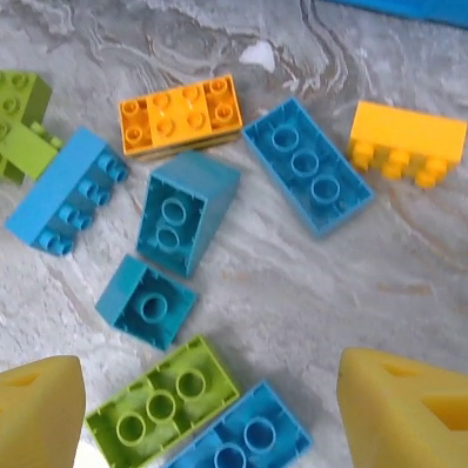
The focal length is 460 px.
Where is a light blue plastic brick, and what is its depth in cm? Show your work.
Position in the image: (322, 187)
Edges: (270, 113), (346, 219)
Span in pixels = √((346 − 270)² + (219 − 113)²) = 130 px
Actual span ≈ 6.4 cm
Depth = focal length × actual span ÷ span in pixels = 460 × 6.4 ÷ 130 = 22.6 cm
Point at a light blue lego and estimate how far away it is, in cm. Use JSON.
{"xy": [192, 188], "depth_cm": 20.8}
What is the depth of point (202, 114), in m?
0.237
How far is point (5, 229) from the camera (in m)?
0.260
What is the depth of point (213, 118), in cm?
24.1
